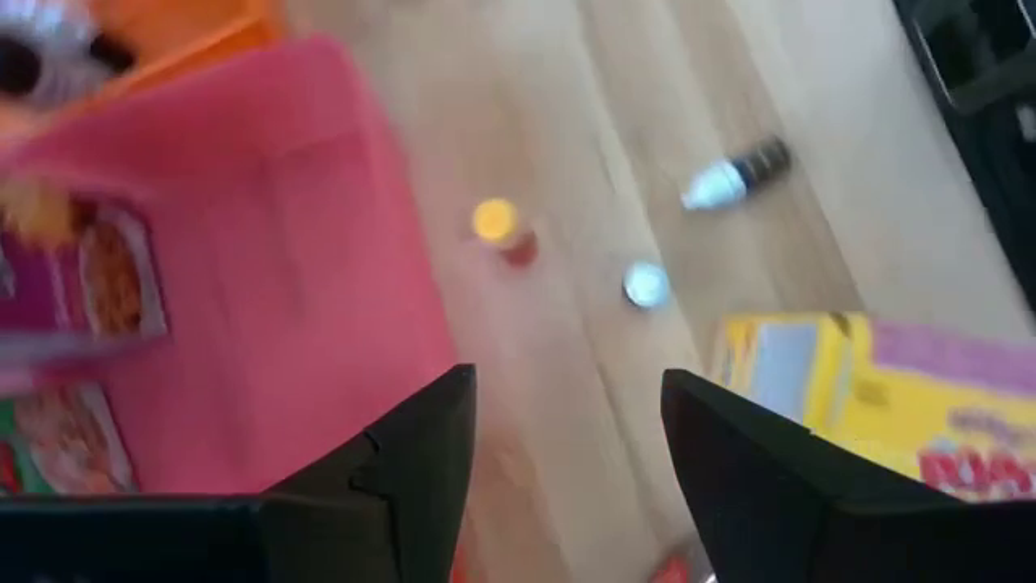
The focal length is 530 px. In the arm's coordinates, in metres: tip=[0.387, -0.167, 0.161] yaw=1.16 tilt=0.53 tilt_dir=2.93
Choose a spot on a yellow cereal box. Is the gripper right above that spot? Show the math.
Yellow cereal box: at (883, 407)
Where the gripper would land: (579, 388)
Offset right in the picture ~ 0.070 m
Offset up in the picture ~ -0.005 m
Picture right, in the arm's axes = (cos(yaw), sin(yaw)) = (cos(1.16), sin(1.16)) = (0.399, 0.917)
Picture up, in the arm's axes = (-sin(yaw), cos(yaw)) = (-0.917, 0.399)
Move = offset right * picture right + offset up * picture up = 0.070 * (0.399, 0.917) + (-0.005) * (-0.917, 0.399) = (0.033, 0.062) m
New position = tip + move = (0.387, -0.167) + (0.033, 0.062) = (0.420, -0.105) m
Length of the move = sqrt(0.033**2 + 0.062**2) = 0.070 m
Lined up (within 0.02 m)? 0.070 >= 0.02, so no
